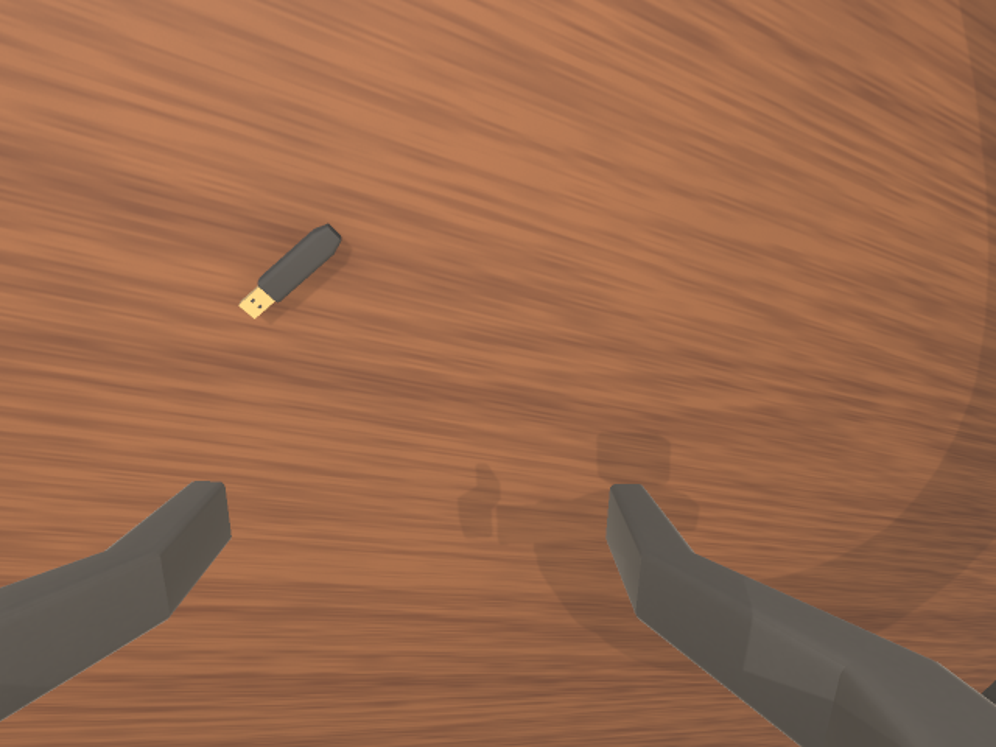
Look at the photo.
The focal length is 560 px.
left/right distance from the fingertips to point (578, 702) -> Right 84 mm.
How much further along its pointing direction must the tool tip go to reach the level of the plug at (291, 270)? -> 138 mm.
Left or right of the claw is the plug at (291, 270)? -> Left.
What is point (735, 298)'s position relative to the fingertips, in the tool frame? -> Right 143 mm; up 7 mm; forward 198 mm.
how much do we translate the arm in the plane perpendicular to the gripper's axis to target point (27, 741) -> Left 251 mm; down 241 mm.
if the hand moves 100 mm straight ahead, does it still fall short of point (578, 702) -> Yes.
